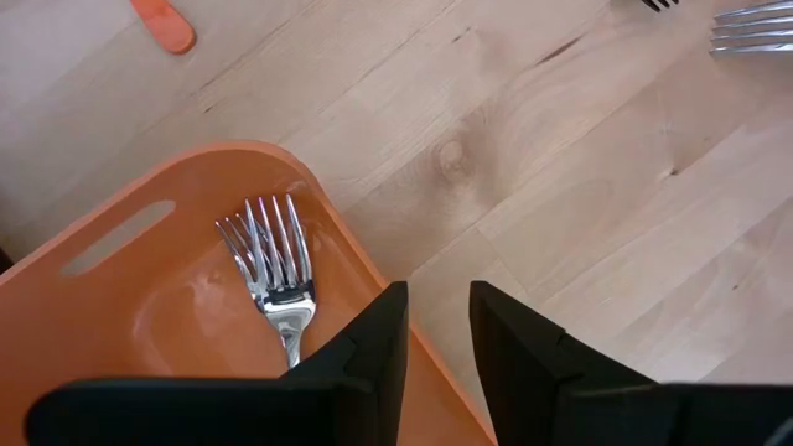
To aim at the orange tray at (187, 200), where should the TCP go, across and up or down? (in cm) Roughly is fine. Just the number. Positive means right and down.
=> [-9, -1]
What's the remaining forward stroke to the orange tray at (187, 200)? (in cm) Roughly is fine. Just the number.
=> 5
